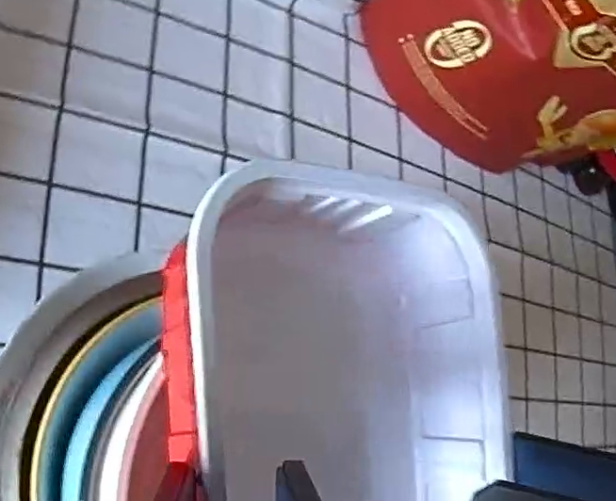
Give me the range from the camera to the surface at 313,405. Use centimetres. The depth is 18.8 centimetres.
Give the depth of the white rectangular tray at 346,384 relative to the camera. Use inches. Depth: 7.7 inches.
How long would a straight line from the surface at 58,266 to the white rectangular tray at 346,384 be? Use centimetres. approx 17.2 centimetres
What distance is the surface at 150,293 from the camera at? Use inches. Close to 10.5 inches.
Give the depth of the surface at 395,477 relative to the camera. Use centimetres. Around 20.7 centimetres.
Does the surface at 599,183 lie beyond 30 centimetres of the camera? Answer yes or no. yes
